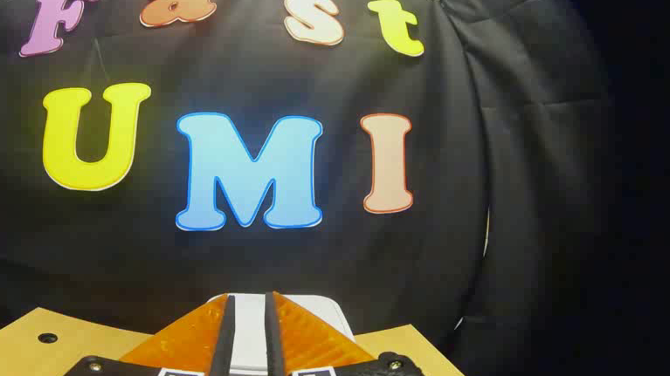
From the surface at x=408, y=306, how far is the surface at x=420, y=107? (Unit: centimeters) Answer in JSON. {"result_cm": 66.6}
distance camera the surface at x=285, y=282
(Unit: centimeters) Answer in JSON. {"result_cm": 62.6}
Ranking the surface at x=78, y=120 and the surface at x=420, y=107 by distance from the camera, which comes out farther? Answer in JSON. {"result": "surface at x=420, y=107"}
How far would I have to move to get from the surface at x=369, y=55 to the surface at x=285, y=282 in a straight line? (Unit: centimeters) Answer in JSON. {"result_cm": 71.3}
what depth is the surface at x=408, y=306 at
(Unit: centimeters) Answer in JSON. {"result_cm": 77.6}
Tell me the distance from the viewpoint to the surface at x=443, y=219. (Unit: centimeters) Answer in JSON. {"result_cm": 79.8}
